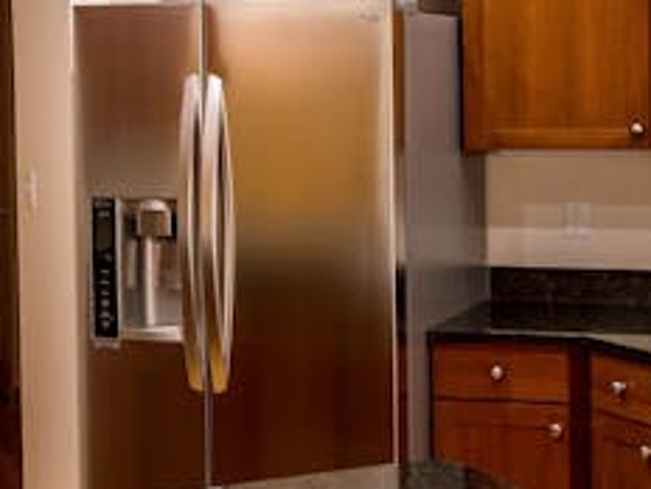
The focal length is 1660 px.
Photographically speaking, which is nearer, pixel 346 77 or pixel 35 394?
pixel 346 77

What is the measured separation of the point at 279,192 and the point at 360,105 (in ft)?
0.96

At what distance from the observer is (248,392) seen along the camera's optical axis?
13.5 ft

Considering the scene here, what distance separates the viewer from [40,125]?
15.2ft

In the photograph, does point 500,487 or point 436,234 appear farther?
point 436,234

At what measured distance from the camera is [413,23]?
4.02m

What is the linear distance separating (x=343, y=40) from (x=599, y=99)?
690 millimetres

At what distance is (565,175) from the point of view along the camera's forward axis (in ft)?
15.1

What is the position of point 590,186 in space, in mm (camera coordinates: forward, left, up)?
(4569, -734, 159)

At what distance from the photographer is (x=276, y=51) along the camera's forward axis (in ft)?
13.1

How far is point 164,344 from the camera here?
414 cm

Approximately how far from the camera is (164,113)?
4069 millimetres

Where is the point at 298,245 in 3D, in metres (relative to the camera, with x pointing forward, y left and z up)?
(4.04, 0.06, 0.00)

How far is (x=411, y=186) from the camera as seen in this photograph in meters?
4.03

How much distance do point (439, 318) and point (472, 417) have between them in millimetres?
267

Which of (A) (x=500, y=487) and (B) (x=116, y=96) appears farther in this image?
(B) (x=116, y=96)

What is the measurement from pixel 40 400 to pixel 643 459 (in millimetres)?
1777

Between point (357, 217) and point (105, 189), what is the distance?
2.12 feet

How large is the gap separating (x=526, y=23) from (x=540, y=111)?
0.23 meters

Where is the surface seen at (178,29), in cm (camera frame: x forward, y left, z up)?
(404, 36, 52)

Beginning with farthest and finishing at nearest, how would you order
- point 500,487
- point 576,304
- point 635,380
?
point 576,304, point 635,380, point 500,487

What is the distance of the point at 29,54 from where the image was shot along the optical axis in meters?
4.66

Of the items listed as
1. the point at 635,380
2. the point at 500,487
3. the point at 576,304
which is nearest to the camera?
the point at 500,487
